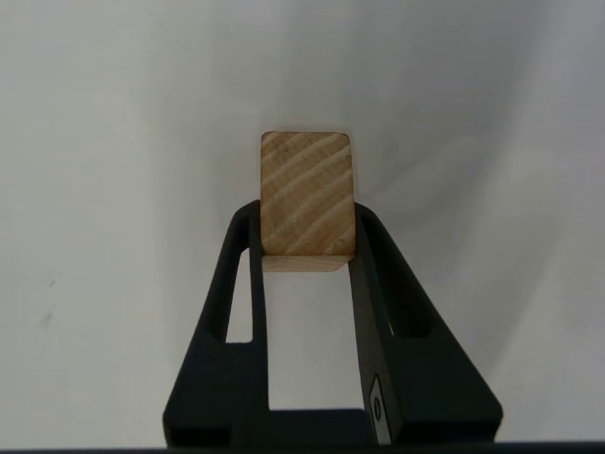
Question: depth from camera for the surface at (185, 46)
Measure in centimetres. Roughly is fine.
Answer: 11 cm

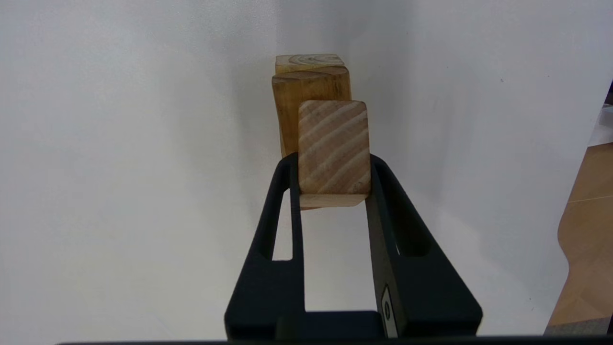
Question: depth from camera for the surface at (410, 44)
Measure in centimetres. Roughly is fine.
Answer: 15 cm

